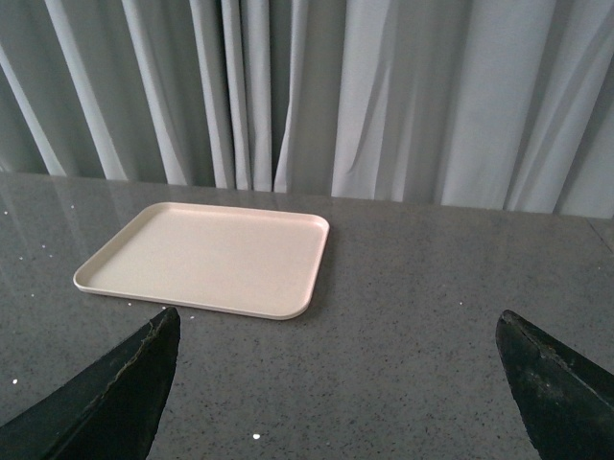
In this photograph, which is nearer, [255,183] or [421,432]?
[421,432]

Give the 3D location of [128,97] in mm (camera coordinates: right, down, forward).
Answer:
(-326, -250, 690)

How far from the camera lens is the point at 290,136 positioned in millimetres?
636

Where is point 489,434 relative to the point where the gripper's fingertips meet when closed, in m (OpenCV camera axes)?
(0.145, 0.146, 0.217)

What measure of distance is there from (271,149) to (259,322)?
1.124 ft

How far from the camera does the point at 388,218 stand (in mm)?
628

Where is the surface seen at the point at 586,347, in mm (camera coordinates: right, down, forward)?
(291, 118, 394)

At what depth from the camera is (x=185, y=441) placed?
0.314m

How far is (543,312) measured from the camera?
0.438 m

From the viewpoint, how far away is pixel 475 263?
523 mm

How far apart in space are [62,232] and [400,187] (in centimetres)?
55.1

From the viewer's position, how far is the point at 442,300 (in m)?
0.458

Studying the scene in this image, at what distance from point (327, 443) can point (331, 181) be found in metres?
0.468

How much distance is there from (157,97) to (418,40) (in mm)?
422

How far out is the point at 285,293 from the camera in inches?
18.35

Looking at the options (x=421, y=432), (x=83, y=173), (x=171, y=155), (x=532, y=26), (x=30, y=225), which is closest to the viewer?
(x=421, y=432)

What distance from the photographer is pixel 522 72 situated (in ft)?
1.650

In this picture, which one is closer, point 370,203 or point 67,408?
point 67,408

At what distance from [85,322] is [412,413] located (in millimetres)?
360

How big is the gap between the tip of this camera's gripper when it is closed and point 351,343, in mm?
318

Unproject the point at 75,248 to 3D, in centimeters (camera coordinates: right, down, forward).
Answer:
(-34.0, 2.1, 55.6)

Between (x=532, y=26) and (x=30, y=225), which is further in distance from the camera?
(x=30, y=225)

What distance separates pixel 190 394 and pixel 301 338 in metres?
0.122

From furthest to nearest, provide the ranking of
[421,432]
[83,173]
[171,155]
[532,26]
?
[83,173]
[171,155]
[532,26]
[421,432]

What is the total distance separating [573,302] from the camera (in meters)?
0.452

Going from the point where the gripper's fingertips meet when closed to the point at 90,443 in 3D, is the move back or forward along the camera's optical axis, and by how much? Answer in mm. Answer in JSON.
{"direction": "back", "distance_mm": 36}

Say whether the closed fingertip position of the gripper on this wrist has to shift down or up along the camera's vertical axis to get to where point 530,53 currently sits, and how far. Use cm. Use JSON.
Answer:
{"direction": "up", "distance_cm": 25.7}
